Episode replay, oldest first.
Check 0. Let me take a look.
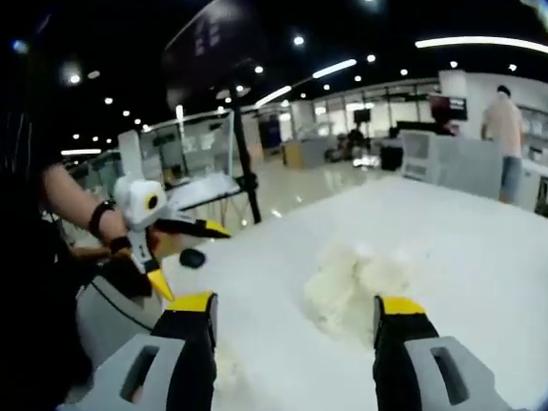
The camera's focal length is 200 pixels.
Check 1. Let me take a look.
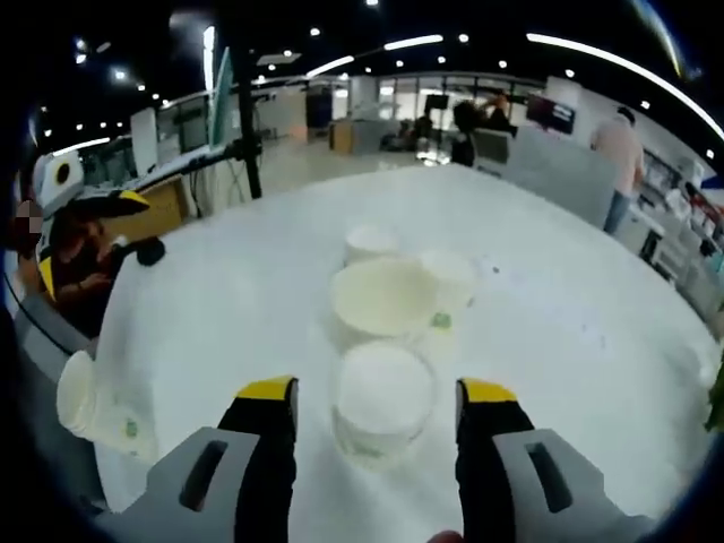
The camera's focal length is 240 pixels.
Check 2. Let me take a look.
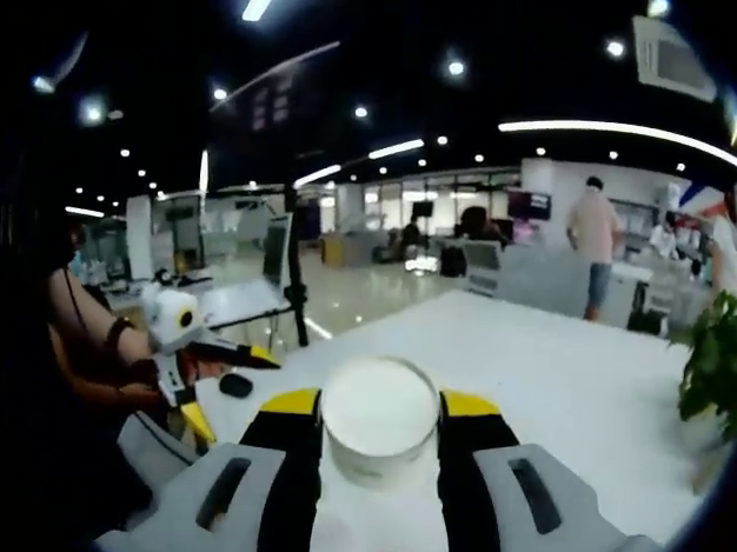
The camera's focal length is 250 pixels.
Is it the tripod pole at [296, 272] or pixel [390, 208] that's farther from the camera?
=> I think pixel [390, 208].
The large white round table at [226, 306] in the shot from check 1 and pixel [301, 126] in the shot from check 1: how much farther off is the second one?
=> About 478.3 cm further away.
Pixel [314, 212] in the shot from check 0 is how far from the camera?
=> Approximately 75.1 cm.
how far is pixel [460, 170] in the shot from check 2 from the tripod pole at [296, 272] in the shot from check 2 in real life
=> About 544.9 cm.
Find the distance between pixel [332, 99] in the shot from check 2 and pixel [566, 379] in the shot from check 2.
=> It's about 88.8 cm.
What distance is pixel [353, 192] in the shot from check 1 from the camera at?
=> I'd say 54.8 cm.
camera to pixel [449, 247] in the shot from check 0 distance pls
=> Depth: 36.9 cm.
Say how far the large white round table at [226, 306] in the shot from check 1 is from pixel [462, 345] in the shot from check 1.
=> Roughly 26.9 cm in a straight line.
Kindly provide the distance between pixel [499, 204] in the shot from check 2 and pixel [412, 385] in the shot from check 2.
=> Around 573.8 cm.
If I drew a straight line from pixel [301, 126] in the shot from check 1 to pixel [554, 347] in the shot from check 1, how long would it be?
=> That's roughly 651.6 cm.
